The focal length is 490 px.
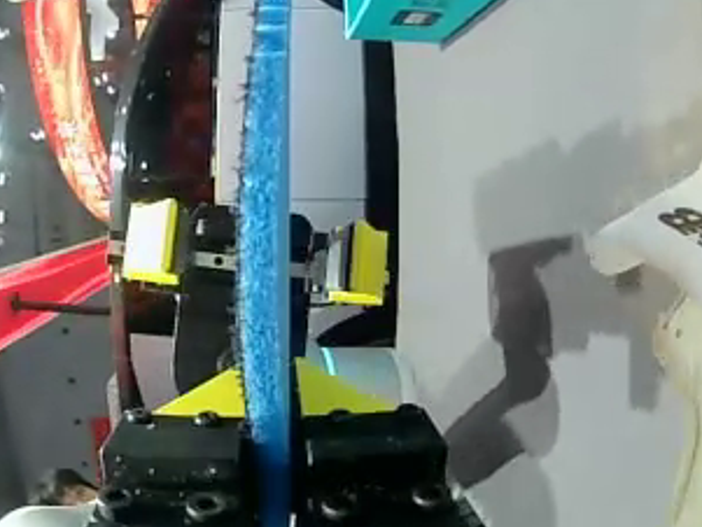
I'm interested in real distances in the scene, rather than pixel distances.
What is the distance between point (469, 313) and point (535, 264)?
0.594ft

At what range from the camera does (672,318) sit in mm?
156

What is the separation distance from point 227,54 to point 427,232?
2020 millimetres

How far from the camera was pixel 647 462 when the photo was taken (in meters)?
0.291

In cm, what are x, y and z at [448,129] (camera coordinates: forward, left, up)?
(67.3, -14.2, 18.5)

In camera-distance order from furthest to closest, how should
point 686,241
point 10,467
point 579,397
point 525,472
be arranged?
1. point 10,467
2. point 525,472
3. point 579,397
4. point 686,241

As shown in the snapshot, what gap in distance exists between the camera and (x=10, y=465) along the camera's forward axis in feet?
16.801

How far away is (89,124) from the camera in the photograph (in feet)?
16.376

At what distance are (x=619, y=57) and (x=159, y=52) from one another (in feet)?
8.413

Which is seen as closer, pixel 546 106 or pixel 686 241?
pixel 686 241

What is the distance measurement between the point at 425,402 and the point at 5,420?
6.536 metres

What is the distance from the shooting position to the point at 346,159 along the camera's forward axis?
8.464ft

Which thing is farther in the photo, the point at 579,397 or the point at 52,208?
the point at 52,208

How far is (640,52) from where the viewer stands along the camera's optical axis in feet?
0.919

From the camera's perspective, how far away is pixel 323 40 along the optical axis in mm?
2454

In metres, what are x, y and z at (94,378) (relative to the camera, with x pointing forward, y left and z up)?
(5.480, 3.111, -1.551)

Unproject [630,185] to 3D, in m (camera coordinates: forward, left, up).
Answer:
(0.316, -0.206, 0.047)

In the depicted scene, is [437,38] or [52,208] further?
[52,208]

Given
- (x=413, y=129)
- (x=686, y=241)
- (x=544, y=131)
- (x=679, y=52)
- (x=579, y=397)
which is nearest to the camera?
(x=686, y=241)

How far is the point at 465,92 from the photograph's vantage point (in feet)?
1.967

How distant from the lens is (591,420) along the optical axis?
367mm

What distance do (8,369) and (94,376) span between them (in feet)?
4.077

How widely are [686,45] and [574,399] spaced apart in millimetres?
293
